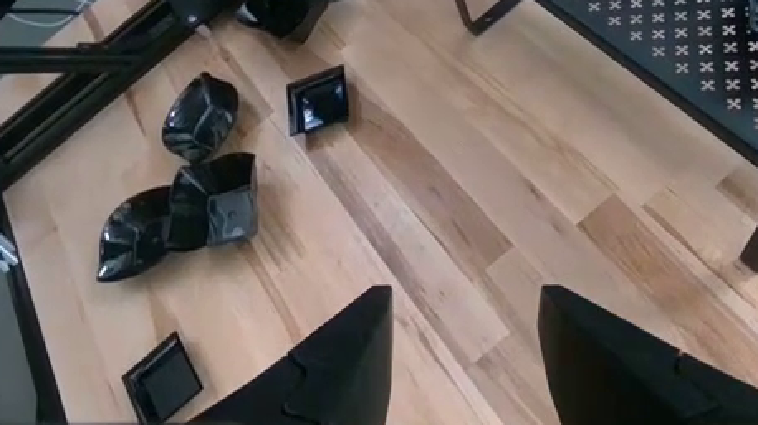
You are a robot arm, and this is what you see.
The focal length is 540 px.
What does the small square black plate at pixel 164,384 measure across?
about 59 mm
Along the viewing direction, how far away is the small square black plate at pixel 164,384?
about 452 mm
